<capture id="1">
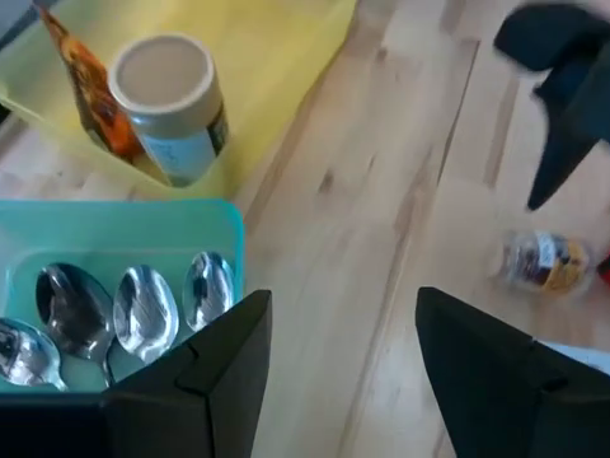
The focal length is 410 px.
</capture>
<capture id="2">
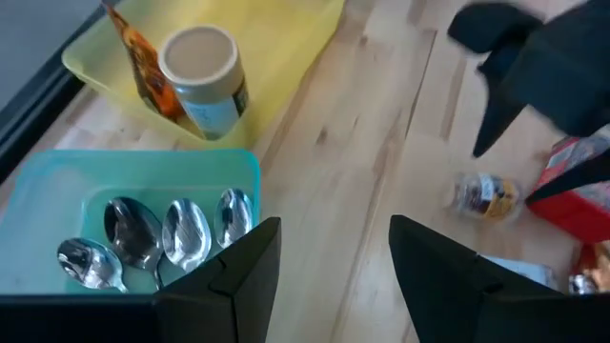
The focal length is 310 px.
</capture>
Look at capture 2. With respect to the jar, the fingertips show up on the right side of the frame.
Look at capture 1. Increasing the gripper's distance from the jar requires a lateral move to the right.
